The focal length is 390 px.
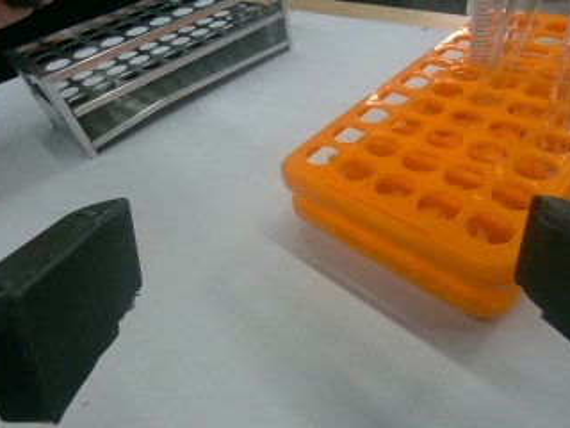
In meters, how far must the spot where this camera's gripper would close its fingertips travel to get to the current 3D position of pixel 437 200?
0.081

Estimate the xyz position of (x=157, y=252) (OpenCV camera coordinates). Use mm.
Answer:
(-78, 24, 242)

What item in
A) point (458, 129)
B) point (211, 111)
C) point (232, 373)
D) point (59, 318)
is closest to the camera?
point (59, 318)

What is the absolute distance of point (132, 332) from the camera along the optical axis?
8.01 inches

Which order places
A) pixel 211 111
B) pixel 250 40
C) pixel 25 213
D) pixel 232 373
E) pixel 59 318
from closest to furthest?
pixel 59 318
pixel 232 373
pixel 25 213
pixel 211 111
pixel 250 40

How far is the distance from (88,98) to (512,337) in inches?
13.27

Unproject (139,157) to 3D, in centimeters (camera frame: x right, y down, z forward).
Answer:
(-12.0, -4.6, 32.4)

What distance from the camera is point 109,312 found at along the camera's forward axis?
7.8 centimetres

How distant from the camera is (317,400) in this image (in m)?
0.162

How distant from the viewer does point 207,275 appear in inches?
8.75

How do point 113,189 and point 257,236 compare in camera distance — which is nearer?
point 257,236

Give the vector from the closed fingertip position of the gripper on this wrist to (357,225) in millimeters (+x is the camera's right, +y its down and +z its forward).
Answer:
(21, -1, 68)

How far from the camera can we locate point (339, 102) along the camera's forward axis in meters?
0.335

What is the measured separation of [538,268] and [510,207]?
9.2cm

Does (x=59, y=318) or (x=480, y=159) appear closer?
(x=59, y=318)

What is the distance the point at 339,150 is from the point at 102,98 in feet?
0.725

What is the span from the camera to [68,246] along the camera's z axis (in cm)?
6.8

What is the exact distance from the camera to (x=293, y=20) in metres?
0.500

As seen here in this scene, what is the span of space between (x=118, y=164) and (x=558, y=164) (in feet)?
0.991

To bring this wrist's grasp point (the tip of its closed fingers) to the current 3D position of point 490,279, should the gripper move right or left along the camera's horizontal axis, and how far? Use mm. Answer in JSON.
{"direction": "right", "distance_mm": 64}

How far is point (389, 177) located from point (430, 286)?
5.3cm

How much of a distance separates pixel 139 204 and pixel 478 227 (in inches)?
8.71

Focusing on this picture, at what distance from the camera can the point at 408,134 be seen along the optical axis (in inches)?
8.23

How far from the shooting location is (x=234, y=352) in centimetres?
18.5

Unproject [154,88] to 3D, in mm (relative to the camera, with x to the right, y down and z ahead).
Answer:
(-118, -114, 354)

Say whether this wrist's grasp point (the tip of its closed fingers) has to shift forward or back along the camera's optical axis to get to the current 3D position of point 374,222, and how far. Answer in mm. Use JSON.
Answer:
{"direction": "forward", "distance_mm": 56}

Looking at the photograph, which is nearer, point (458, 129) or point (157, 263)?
point (458, 129)
